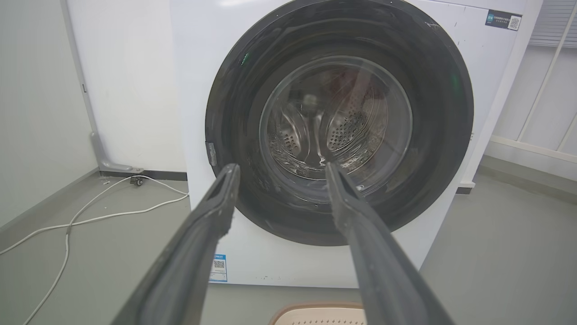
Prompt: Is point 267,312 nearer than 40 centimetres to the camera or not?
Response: No

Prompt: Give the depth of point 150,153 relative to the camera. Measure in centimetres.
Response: Approx. 110.7 centimetres

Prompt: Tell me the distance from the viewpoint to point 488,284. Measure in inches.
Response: Approx. 27.3 inches

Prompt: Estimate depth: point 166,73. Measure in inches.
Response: Approx. 37.3 inches

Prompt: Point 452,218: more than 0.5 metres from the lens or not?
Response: Yes

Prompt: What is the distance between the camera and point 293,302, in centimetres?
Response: Approx. 61.0 centimetres

